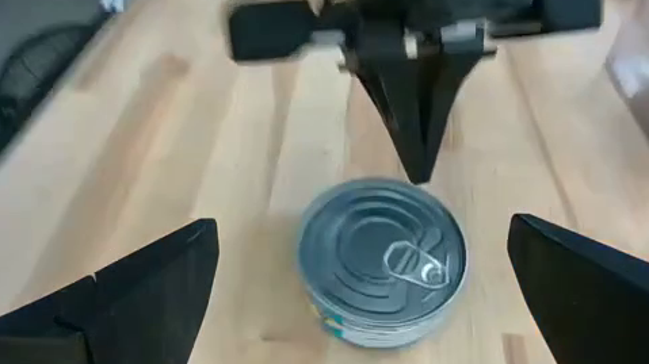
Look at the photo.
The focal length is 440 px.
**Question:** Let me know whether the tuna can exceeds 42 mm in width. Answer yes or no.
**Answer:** yes

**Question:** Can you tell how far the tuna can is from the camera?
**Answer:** roughly 220 mm

